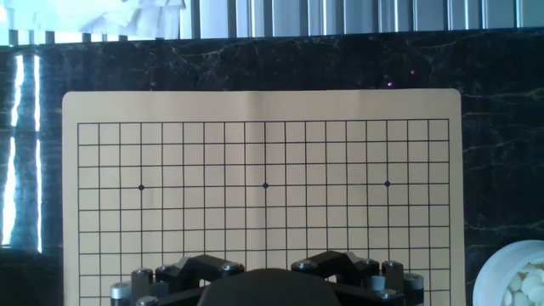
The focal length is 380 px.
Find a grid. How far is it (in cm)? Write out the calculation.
Position in the image: (259, 194)
Endpoints: (78, 215), (448, 212)
Span in pixels = sqrt((448 - 78)**2 + (215 - 212)**2) = 370 px
Real span ~ 40.8 cm
Depth = focal length * real span / span in pixels = 380 * 40.8 / 370 = 41.9 cm
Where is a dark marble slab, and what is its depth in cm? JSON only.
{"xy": [482, 63], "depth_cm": 43.1}
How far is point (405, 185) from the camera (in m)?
0.428
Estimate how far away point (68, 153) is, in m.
0.421
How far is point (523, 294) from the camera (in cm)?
39.5
